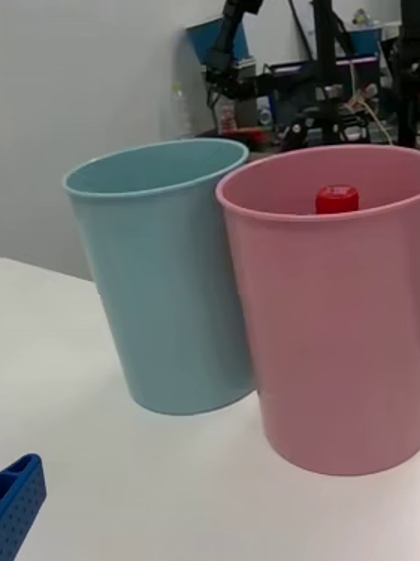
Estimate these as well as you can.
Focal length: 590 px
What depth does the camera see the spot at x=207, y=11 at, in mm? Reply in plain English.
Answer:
The spot at x=207, y=11 is at a depth of 2134 millimeters.
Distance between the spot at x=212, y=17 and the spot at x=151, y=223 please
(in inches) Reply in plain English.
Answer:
In the real scene, the spot at x=212, y=17 and the spot at x=151, y=223 are separated by 75.8 inches, point to point.
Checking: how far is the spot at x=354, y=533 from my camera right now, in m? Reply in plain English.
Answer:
From the lens, the spot at x=354, y=533 is about 0.399 meters away.
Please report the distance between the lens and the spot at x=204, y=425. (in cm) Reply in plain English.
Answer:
From where the picture was taken, the spot at x=204, y=425 is about 53.5 centimeters away.
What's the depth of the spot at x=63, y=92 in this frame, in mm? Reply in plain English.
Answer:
The spot at x=63, y=92 lies at roughly 1752 millimeters from the camera.
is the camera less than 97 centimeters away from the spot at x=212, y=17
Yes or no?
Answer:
no
